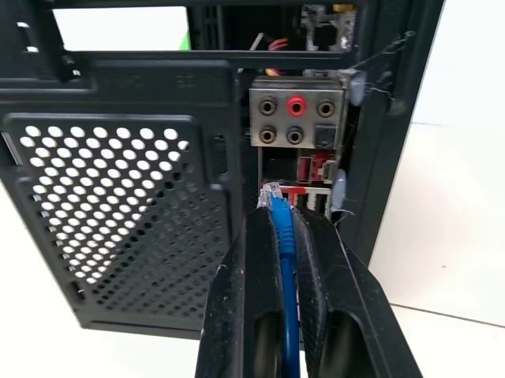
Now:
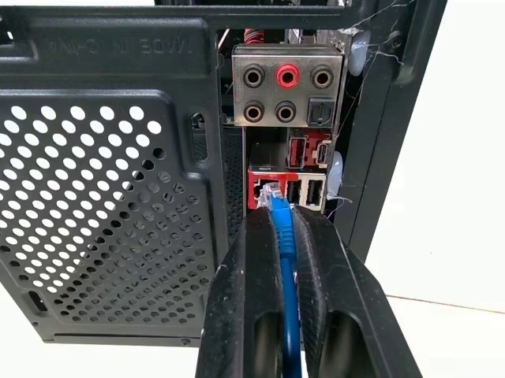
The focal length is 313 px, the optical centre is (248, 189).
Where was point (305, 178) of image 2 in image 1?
[312, 192]
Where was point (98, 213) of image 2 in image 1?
[133, 215]
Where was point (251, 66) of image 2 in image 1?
[265, 98]
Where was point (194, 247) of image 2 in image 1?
[214, 249]
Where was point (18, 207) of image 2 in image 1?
[68, 208]
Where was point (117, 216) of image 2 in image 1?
[150, 219]
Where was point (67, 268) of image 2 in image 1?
[104, 262]
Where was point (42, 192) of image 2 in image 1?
[89, 196]
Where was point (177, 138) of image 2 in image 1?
[202, 155]
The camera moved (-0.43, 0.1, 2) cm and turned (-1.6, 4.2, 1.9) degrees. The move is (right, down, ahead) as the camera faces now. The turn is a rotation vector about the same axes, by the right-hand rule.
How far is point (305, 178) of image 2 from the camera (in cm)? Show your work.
In image 1: (312, 192)
Lens distortion: small
Corrected for the turn = (312, 192) rotated by (1.6, -4.2, -1.9) degrees = (288, 182)
Disparity in x = 288 - 305 = -17 px
Pixels from centre = 288 - 248 = 40 px
Depth = (focal length * move right - pixels from centre * move ahead) / disparity = (313 * (-0.43) - 40 * 2) / (-17) = (-134.59 - 80) / (-17) = -214.59 / (-17) = 12.6 cm
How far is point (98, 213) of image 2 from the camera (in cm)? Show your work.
In image 1: (133, 215)
Lens distortion: small
Corrected for the turn = (133, 215) rotated by (1.6, -4.2, -1.9) degrees = (107, 211)
Disparity in x = 107 - 98 = 9 px, too small to triangulate
Estimated depth ~ 13.7 cm
